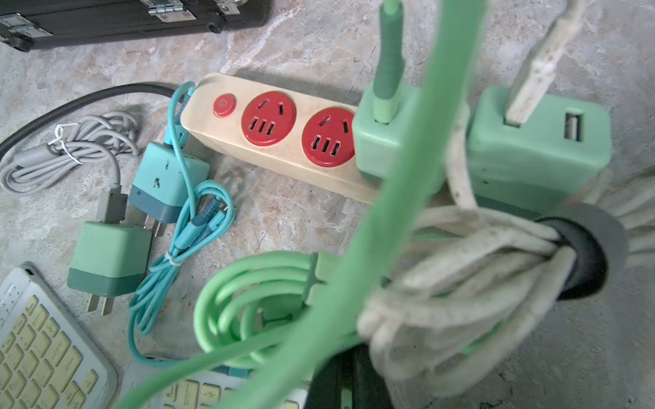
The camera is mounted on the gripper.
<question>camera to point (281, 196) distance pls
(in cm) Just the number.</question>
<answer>19.1</answer>
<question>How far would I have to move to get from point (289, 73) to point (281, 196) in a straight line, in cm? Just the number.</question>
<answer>9.4</answer>
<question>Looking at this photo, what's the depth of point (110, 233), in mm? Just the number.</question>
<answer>193</answer>
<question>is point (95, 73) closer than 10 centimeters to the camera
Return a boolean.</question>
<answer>false</answer>
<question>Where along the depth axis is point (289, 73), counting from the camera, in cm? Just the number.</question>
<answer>20.6</answer>
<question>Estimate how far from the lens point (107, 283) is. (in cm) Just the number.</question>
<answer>18.9</answer>
